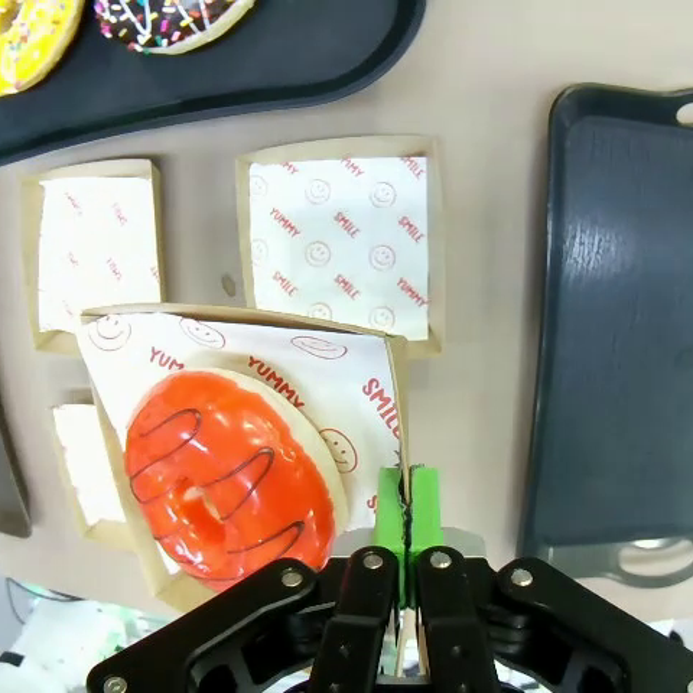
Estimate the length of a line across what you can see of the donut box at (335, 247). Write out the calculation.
Actual span ≈ 14.4 cm
Endpoints: (241, 249), (443, 246)
Span in the image = sqrt((443 - 241)^2 + (249 - 246)^2) = 202 px
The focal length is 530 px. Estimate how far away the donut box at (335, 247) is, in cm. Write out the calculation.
Depth = focal length * actual span / span in the image = 530 * 14.4 / 202 = 37.8 cm
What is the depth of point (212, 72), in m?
0.32
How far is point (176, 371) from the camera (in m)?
0.15
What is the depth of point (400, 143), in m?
0.34
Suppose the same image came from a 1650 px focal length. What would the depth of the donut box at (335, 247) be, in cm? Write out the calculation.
Depth = focal length * actual span / span in the image = 1650 * 14.4 / 202 = 117.6 cm
